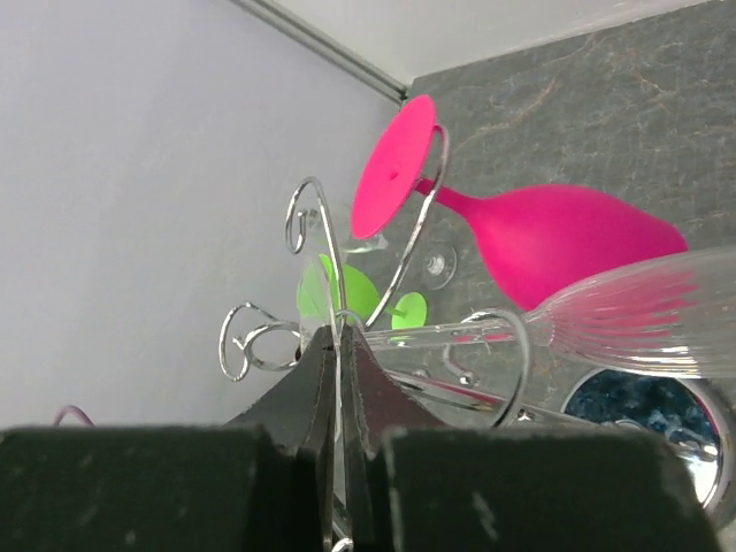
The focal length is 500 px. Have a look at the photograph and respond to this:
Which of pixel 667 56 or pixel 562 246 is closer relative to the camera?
pixel 562 246

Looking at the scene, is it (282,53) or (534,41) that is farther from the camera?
(282,53)

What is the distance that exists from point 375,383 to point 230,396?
0.898 meters

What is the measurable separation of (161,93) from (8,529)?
0.871 meters

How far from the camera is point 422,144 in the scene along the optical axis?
0.724 feet

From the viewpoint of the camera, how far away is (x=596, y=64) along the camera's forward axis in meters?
0.596

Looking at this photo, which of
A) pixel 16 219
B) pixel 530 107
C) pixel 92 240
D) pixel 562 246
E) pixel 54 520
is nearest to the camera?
pixel 54 520

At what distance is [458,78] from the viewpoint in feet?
2.671

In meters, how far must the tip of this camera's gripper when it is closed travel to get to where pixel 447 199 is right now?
0.133

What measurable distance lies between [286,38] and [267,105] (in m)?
0.122

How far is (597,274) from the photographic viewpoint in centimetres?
25.0

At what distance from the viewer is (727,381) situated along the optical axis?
397mm

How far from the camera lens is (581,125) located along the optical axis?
23.11 inches

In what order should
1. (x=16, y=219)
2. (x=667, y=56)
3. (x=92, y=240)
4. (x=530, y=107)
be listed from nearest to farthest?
1. (x=667, y=56)
2. (x=530, y=107)
3. (x=16, y=219)
4. (x=92, y=240)

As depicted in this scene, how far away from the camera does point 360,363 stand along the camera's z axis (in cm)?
10.8

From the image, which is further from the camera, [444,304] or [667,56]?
[444,304]

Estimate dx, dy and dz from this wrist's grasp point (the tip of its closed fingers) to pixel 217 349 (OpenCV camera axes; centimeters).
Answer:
(-26.9, 11.7, 75.3)

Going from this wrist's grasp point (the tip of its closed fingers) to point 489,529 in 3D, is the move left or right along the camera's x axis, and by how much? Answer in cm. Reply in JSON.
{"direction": "right", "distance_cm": 1.6}

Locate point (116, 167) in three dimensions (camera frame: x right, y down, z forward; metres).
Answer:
(-0.398, -0.172, 0.765)

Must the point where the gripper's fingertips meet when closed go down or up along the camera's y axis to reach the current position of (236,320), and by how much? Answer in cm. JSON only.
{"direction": "down", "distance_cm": 6.5}

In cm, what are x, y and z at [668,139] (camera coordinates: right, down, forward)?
(29.3, -13.3, 49.6)

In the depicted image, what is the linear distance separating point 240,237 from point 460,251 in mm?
412

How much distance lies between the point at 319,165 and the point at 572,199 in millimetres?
735

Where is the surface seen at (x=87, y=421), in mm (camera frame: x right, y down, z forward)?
(-464, 242, 796)

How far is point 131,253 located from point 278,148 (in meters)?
0.315

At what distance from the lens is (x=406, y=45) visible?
2.719 feet

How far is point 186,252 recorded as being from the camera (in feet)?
2.769
